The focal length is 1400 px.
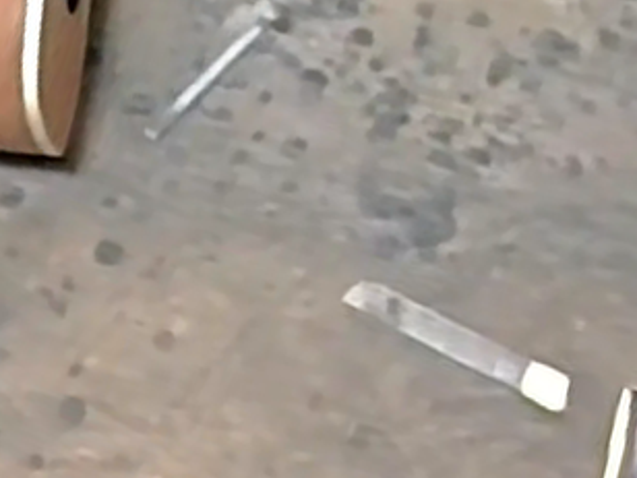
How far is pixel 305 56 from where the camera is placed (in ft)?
2.173

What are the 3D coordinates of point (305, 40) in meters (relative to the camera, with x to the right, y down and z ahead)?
(-0.007, -0.094, 0.665)

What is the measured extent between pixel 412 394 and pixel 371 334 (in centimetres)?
3.1

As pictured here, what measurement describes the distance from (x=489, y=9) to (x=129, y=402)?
0.836 ft

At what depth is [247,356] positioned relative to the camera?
0.609 metres

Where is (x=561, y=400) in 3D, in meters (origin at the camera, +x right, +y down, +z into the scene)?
(0.102, 0.068, 0.609)

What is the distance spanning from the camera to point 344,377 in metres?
0.610

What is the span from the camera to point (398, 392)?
2.001ft

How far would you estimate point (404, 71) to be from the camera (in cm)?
66.4

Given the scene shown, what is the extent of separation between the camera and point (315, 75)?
660mm

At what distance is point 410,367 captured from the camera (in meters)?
0.614

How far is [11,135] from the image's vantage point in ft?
1.819

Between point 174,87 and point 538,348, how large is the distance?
8.01 inches

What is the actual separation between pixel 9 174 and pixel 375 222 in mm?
168

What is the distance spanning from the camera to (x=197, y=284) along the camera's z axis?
616 mm

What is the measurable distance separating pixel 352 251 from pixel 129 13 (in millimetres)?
159

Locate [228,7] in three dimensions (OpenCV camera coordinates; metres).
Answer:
(-0.043, -0.111, 0.668)
